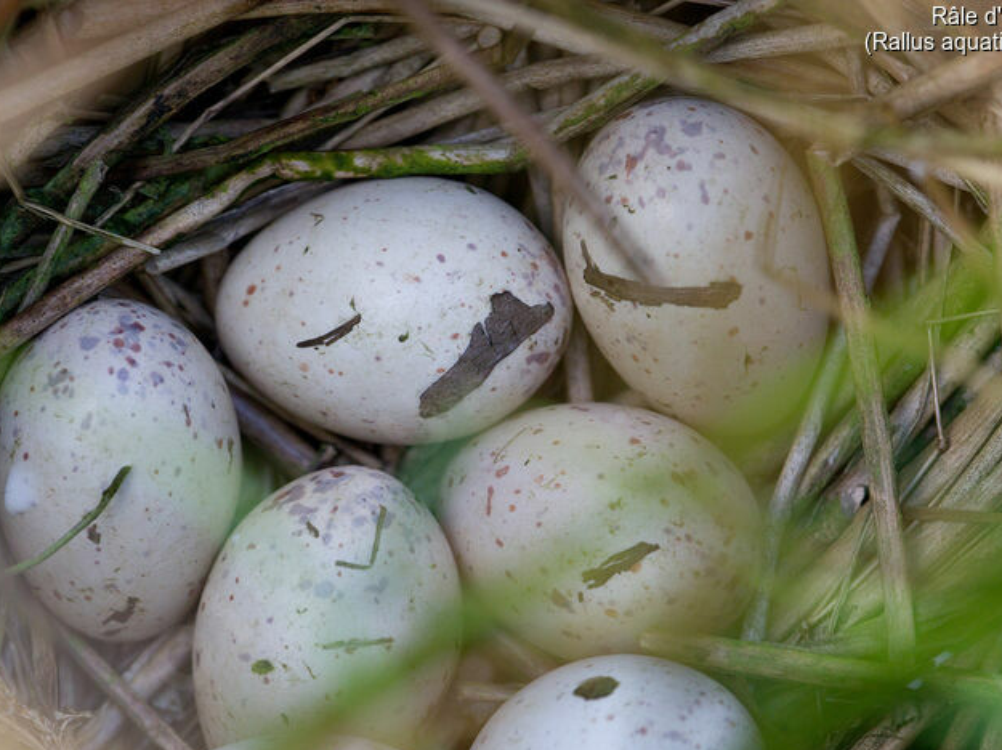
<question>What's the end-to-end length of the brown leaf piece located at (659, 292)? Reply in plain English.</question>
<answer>Around 14mm, longest side.</answer>
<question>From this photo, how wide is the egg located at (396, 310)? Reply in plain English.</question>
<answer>The egg located at (396, 310): about 26mm.</answer>
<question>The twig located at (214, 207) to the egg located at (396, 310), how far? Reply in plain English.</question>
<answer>They're about 22mm apart.</answer>
